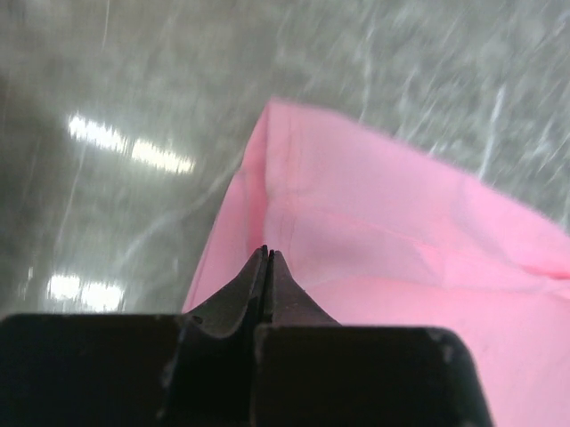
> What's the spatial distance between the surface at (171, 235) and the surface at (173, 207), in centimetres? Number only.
1.7
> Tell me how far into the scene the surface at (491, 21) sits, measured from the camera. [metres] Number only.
0.282
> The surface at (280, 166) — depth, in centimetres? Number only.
23.6
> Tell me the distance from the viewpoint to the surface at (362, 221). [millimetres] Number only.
254
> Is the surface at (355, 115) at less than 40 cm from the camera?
yep
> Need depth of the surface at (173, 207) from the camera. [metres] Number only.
0.218
